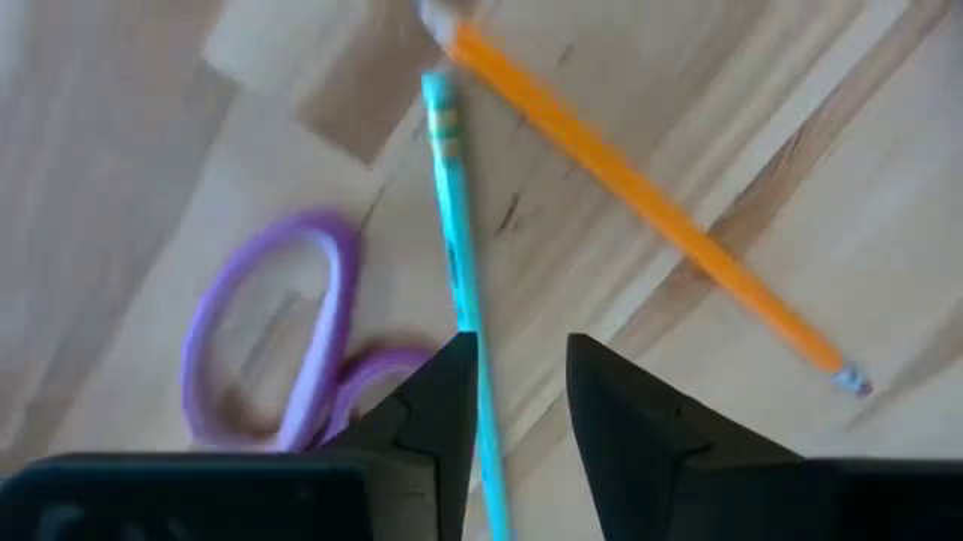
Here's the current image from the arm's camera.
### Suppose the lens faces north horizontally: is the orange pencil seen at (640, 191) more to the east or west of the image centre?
East.

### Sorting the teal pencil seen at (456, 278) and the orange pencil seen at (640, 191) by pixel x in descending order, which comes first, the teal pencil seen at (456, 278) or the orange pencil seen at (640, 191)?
The orange pencil.

